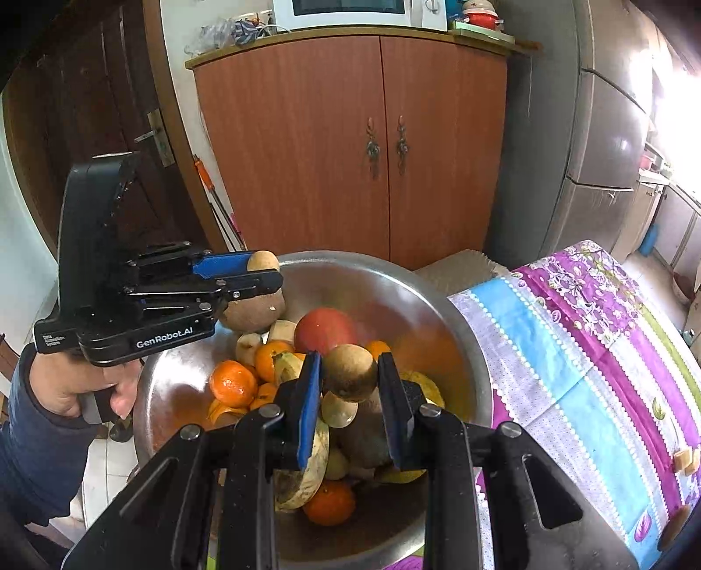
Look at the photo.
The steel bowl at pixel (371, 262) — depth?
26.9 centimeters

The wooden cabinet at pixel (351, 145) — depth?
57.8 centimeters

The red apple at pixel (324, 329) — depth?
23.9 centimeters

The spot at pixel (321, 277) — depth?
28.6 centimeters

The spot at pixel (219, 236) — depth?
98.5 centimeters

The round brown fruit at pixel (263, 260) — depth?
19.2 centimeters

